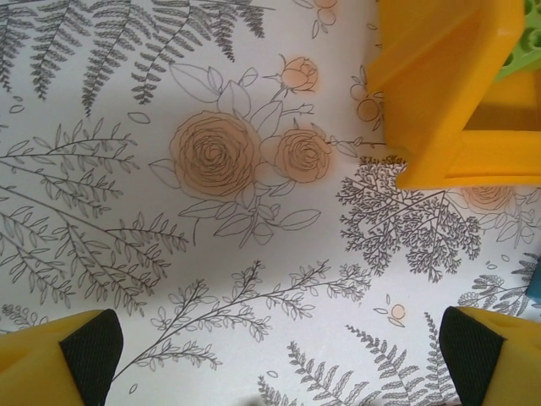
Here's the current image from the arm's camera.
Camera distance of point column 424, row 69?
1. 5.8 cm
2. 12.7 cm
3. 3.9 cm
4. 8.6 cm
2

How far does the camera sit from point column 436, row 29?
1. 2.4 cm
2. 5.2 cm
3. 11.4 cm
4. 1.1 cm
3

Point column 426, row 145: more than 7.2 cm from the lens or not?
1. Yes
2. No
1

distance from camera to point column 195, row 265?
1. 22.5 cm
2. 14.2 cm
2

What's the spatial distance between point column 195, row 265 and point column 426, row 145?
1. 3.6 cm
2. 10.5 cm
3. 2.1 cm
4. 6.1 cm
2

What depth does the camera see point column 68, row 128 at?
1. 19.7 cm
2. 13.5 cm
2

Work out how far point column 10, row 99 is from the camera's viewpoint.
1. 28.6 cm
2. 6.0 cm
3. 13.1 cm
3

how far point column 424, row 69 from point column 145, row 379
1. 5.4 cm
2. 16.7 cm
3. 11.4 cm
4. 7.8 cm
2

